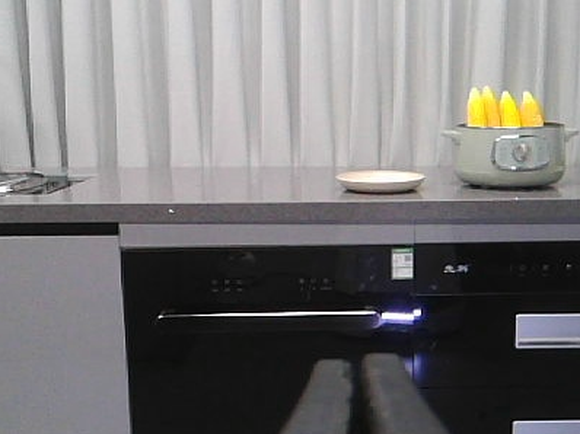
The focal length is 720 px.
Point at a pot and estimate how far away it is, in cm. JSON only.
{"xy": [523, 156], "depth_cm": 154.1}
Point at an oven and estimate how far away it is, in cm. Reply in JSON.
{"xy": [547, 350], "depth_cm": 145.7}
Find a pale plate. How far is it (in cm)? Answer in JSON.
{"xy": [388, 185], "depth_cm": 154.4}
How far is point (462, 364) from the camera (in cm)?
145.7
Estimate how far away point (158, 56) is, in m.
1.992
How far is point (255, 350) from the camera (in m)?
1.433
